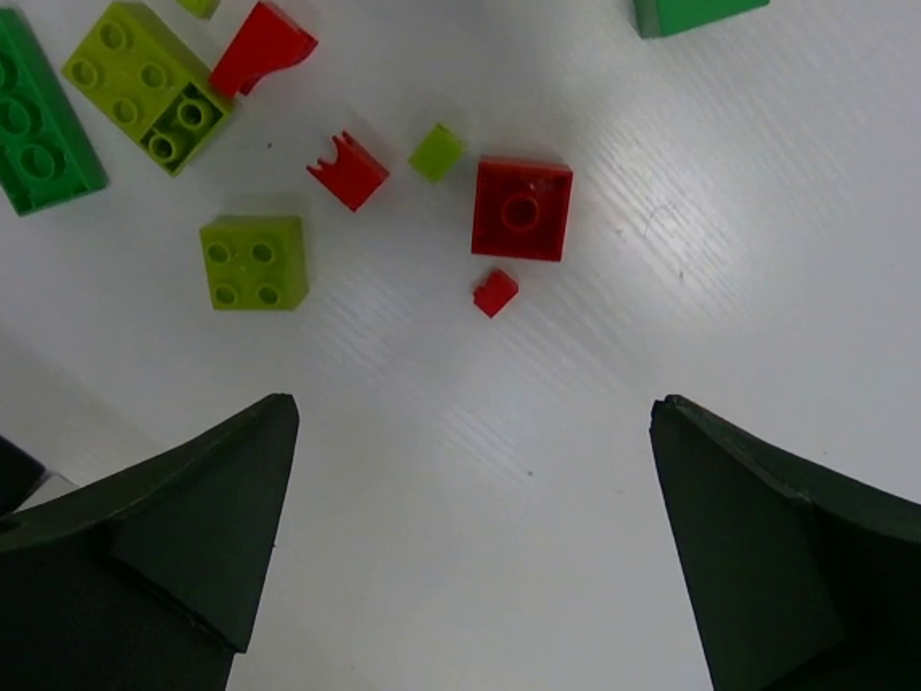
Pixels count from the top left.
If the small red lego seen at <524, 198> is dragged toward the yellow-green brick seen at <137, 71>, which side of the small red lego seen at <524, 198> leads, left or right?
Left
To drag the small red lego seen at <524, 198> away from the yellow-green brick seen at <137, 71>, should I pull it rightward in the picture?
Yes
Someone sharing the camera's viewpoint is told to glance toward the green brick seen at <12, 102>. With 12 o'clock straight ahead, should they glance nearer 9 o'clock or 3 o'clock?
9 o'clock
